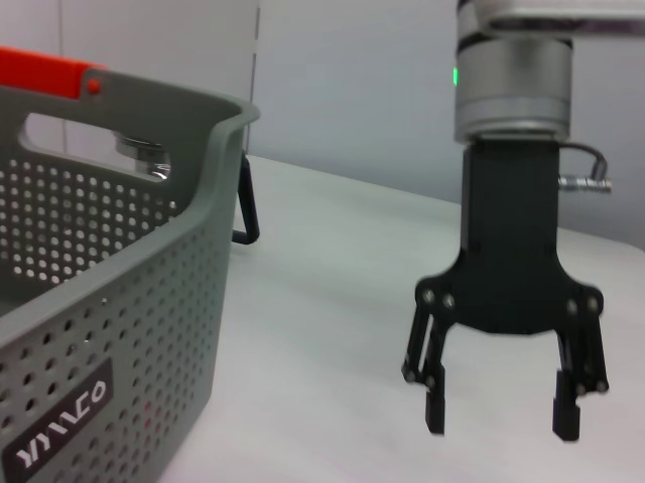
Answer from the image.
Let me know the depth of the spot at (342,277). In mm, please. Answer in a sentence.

Relative to the camera, the spot at (342,277) sits at a depth of 584 mm.

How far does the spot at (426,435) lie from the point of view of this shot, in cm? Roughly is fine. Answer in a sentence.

Measured from the camera, the spot at (426,435) is 40 cm away.

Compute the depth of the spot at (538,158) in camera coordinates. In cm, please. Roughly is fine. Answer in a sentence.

The spot at (538,158) sits 31 cm from the camera.

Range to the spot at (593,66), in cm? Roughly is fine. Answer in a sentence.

The spot at (593,66) appears at a camera distance of 79 cm.

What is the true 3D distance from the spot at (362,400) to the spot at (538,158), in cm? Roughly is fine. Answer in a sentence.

Measured in 3D, the distance from the spot at (362,400) to the spot at (538,158) is 21 cm.

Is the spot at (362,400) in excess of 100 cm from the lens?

no

